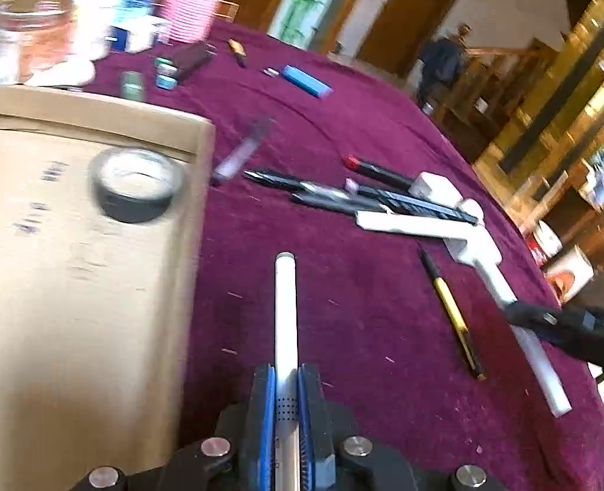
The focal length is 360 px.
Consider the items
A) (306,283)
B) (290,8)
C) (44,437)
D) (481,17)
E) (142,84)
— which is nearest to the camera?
(44,437)

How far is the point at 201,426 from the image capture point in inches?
5.82

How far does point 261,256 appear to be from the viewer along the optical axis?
24.1 cm

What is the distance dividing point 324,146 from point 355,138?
8.0 centimetres

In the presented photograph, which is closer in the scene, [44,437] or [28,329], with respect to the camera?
[44,437]

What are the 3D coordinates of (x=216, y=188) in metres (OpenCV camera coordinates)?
(-0.064, -0.044, 0.270)

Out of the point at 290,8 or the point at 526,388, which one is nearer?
the point at 526,388

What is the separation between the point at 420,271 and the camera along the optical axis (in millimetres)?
312

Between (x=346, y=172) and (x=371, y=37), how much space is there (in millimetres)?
4879

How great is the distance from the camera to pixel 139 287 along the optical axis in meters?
0.176

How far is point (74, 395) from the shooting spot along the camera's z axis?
12.5cm

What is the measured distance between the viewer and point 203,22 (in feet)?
1.526

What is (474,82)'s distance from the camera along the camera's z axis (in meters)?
3.016

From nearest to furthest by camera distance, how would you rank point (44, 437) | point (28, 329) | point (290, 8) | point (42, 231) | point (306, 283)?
point (44, 437)
point (28, 329)
point (42, 231)
point (306, 283)
point (290, 8)

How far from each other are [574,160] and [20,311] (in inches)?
100.87

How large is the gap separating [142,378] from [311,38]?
58.62 inches

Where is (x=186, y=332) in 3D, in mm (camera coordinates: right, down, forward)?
(-60, 45, 179)

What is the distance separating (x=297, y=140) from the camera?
1.259ft

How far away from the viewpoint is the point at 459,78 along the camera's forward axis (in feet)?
9.588

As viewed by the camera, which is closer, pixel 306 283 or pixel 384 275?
pixel 306 283

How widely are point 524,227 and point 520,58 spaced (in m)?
2.014

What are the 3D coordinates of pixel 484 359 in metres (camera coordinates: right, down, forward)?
(0.155, 0.093, 0.268)
